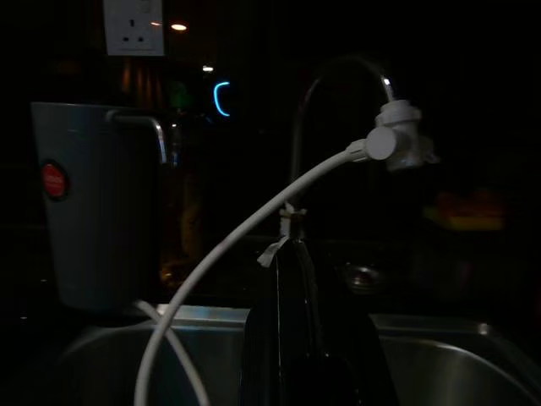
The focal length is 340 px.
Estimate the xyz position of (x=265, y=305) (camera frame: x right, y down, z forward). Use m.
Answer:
(-0.001, 0.024, 0.074)

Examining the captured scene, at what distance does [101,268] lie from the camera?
39.8cm

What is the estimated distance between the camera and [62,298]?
0.416m

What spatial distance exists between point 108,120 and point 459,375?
19.55 inches

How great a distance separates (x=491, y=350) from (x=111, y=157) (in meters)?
0.502

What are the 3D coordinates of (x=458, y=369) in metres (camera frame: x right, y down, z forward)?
(0.228, 0.208, 0.408)

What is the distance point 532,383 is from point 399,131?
12.30 inches

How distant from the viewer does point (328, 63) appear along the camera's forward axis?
1.229 ft

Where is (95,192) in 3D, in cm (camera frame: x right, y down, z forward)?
(-19.1, -0.5, 37.2)

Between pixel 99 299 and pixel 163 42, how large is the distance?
0.352 meters

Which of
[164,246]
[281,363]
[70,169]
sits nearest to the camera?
[281,363]

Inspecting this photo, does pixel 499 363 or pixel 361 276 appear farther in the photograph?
pixel 361 276

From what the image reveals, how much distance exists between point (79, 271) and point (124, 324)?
0.298 ft

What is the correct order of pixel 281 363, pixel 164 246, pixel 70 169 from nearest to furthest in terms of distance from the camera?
pixel 281 363
pixel 70 169
pixel 164 246

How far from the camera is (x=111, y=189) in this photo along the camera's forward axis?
1.242ft

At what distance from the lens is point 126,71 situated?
489 mm

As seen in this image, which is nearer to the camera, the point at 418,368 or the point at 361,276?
the point at 418,368

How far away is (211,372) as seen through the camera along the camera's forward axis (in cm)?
43.7

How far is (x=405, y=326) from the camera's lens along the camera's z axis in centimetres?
43.9

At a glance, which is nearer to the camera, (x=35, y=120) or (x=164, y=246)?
(x=35, y=120)

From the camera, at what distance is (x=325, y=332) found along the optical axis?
67 millimetres

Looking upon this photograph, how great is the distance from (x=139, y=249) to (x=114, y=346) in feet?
0.399

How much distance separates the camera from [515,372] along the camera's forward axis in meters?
0.379
